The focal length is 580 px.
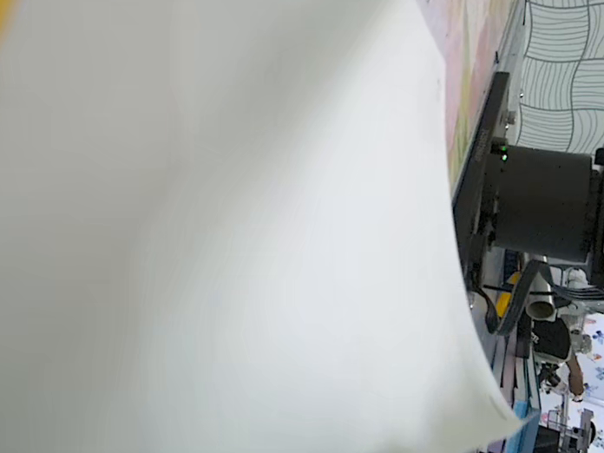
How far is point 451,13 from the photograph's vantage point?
24.1 centimetres

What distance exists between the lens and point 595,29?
1.922 feet

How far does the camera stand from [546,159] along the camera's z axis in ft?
1.144

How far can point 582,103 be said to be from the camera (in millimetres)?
642

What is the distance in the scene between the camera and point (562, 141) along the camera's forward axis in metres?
0.680

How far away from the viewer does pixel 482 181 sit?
0.344 m
